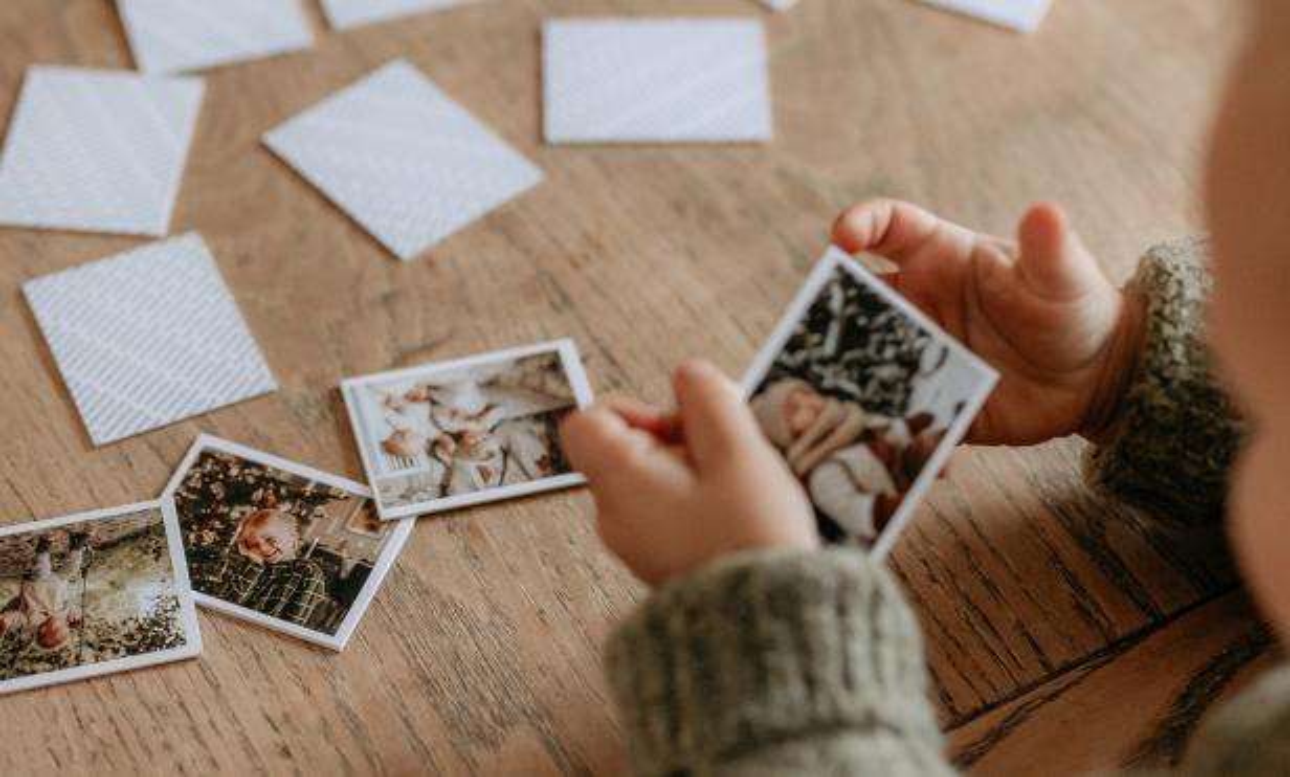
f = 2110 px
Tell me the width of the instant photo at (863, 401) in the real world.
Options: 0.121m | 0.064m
0.064m
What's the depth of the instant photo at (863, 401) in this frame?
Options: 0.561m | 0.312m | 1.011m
0.561m
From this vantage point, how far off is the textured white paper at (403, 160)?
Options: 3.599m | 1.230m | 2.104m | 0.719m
0.719m
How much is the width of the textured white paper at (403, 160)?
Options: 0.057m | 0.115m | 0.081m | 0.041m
0.057m
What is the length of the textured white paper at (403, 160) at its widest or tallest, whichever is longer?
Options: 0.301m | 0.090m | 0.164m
0.090m
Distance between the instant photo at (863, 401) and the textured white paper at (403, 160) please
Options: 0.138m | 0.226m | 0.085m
0.226m
